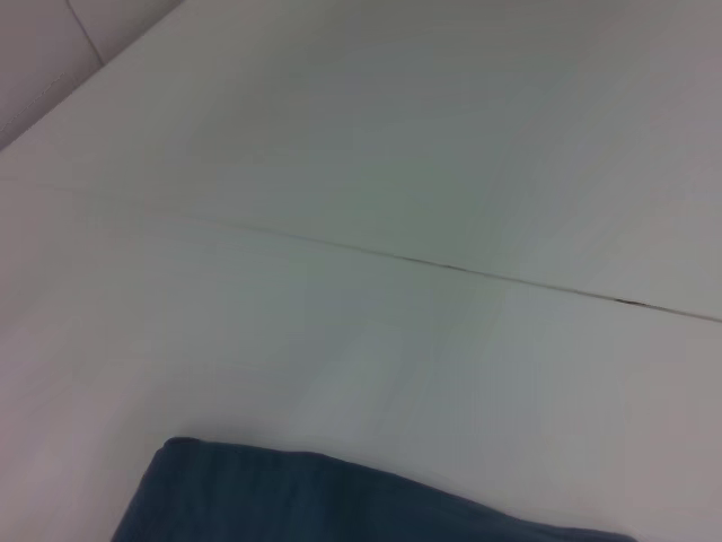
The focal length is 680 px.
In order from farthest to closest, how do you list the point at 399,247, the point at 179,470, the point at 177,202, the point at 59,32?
the point at 59,32, the point at 177,202, the point at 399,247, the point at 179,470

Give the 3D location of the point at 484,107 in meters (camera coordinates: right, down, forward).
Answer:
(0.096, -0.136, 0.567)

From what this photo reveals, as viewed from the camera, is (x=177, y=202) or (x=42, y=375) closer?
(x=42, y=375)

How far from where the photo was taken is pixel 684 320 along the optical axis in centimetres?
37.5

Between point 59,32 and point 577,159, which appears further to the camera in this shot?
point 59,32

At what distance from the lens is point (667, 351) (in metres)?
0.363

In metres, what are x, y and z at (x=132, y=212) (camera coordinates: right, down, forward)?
(-0.210, -0.054, 0.613)

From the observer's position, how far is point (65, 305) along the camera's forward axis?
54.2 centimetres

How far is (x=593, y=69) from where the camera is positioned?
0.559 m

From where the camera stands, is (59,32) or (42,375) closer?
(42,375)

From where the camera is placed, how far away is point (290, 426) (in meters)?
0.397

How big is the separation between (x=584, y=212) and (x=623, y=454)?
17.5 cm

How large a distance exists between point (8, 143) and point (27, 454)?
0.491 metres

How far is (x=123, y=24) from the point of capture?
0.886 meters

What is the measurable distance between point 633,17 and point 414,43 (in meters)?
0.200

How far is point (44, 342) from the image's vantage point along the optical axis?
1.692ft

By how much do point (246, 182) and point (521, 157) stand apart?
0.236 m

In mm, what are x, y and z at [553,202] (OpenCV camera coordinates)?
(126, -48, 466)

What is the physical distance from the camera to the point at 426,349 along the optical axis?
0.409 metres

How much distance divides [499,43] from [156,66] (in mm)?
425

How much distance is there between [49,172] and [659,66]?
22.95 inches

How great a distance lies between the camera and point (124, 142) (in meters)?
0.712

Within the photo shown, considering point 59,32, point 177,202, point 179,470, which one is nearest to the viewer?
point 179,470
